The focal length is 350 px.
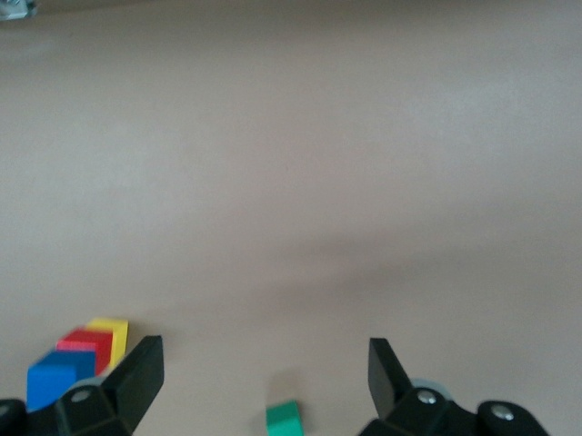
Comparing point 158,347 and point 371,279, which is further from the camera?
point 371,279

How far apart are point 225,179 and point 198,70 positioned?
0.538ft

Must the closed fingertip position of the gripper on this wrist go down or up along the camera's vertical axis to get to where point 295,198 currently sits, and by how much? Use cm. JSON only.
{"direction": "up", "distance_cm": 9.2}

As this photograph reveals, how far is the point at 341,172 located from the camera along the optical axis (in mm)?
545

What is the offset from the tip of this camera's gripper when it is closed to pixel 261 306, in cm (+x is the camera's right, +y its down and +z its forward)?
(-3.9, 7.6, 38.4)

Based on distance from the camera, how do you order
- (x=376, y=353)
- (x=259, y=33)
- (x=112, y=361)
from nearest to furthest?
(x=376, y=353), (x=112, y=361), (x=259, y=33)

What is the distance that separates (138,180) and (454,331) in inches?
21.95

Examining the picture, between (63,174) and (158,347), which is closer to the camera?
(158,347)

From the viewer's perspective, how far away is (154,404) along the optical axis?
541 mm

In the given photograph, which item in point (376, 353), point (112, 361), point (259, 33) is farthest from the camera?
point (259, 33)

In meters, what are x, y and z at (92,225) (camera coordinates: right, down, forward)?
(-0.294, 0.009, 0.512)

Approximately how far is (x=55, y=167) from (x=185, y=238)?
211mm

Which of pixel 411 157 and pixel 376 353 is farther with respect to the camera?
pixel 411 157

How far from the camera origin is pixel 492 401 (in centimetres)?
10.1

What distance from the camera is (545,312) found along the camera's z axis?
1.969 ft

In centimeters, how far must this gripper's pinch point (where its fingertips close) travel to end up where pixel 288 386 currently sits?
45.0

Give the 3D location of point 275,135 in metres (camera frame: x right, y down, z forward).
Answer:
(-0.027, -0.126, 0.530)

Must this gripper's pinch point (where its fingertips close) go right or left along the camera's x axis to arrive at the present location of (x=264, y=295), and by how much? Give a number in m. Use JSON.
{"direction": "left", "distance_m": 0.034}

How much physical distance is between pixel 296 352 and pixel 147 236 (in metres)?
0.292

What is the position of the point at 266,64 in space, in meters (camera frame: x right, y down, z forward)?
(-0.039, -0.232, 0.523)

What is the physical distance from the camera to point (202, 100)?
516 millimetres

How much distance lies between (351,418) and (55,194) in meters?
0.577

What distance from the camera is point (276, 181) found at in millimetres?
535

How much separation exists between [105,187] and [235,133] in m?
0.204

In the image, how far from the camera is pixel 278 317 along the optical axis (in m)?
0.552

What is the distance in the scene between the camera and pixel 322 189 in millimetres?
543

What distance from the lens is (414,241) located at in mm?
566
